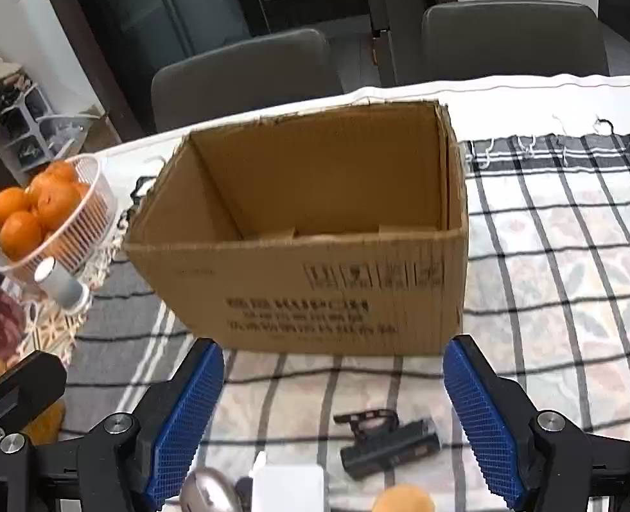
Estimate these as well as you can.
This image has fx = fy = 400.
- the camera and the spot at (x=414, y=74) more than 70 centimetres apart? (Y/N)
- Y
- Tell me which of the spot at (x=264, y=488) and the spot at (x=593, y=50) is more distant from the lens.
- The spot at (x=593, y=50)
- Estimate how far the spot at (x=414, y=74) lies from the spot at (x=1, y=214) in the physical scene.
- Around 163.2 centimetres
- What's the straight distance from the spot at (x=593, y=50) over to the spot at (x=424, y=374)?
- Around 68.0 centimetres
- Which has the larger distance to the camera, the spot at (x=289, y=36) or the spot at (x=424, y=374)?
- The spot at (x=289, y=36)
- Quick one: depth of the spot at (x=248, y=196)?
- Around 39.2 centimetres
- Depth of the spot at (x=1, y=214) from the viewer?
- Around 50.2 centimetres
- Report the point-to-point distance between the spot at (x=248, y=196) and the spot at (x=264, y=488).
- Around 27.0 centimetres
